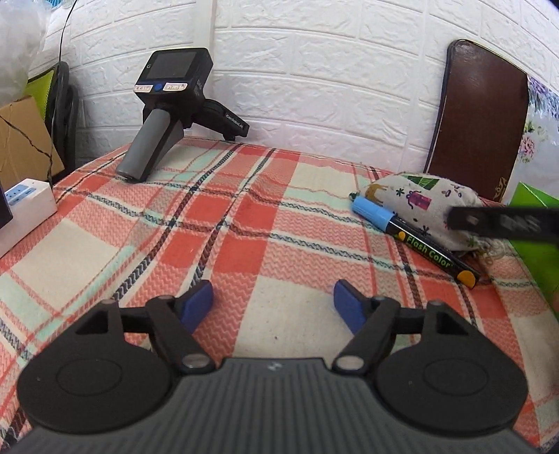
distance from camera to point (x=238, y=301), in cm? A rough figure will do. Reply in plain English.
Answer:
The distance from the camera to point (x=238, y=301) is 14 centimetres.
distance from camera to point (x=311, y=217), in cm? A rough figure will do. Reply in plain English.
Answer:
The distance from the camera to point (x=311, y=217) is 22 centimetres.
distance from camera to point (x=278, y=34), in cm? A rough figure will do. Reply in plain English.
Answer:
The distance from the camera to point (x=278, y=34) is 31 centimetres.
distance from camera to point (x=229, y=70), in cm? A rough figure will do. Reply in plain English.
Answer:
The distance from the camera to point (x=229, y=70) is 35 centimetres.
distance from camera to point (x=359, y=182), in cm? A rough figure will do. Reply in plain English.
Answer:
The distance from the camera to point (x=359, y=182) is 30 centimetres.
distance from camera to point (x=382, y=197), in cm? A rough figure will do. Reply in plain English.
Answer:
The distance from the camera to point (x=382, y=197) is 22 centimetres.
